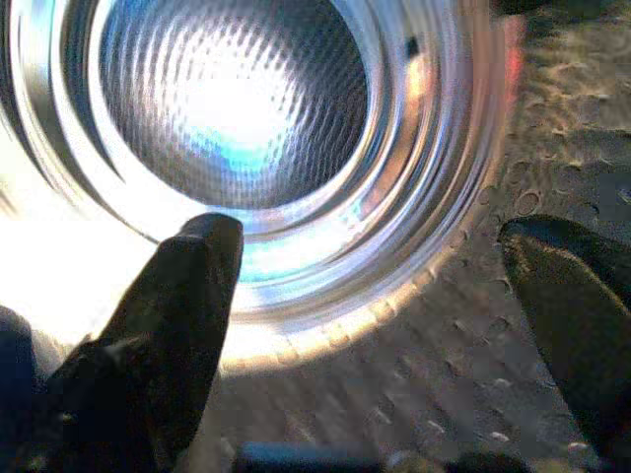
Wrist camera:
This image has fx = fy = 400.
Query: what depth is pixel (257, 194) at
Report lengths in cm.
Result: ~49.6 centimeters
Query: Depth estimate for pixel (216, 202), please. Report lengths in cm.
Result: ~49.2 centimeters
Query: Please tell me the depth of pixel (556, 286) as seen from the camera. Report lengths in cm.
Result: ~7.7 centimeters
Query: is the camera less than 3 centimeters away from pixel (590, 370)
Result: no
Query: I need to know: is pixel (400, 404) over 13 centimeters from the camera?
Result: yes
